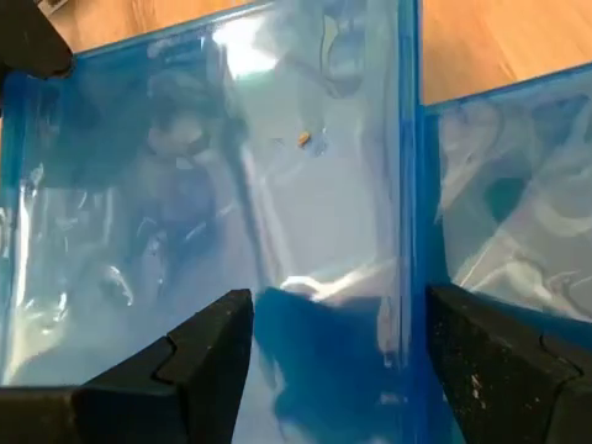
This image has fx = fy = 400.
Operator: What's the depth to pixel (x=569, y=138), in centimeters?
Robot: 9.7 cm.
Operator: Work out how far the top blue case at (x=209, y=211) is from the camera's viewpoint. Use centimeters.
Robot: 14.4 cm.
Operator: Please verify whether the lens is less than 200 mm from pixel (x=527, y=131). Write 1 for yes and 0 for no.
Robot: 1
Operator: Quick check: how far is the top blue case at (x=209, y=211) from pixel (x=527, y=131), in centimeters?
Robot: 10.2 cm.
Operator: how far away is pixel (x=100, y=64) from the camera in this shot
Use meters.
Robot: 0.169 m.
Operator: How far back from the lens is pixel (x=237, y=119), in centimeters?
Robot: 14.2 cm.
